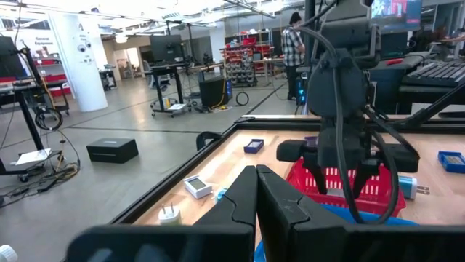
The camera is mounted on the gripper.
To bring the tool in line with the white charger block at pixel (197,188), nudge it left.
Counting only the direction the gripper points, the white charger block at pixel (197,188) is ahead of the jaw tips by 295 millimetres.
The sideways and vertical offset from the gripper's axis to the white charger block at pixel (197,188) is 82 millimetres left and 200 millimetres down.
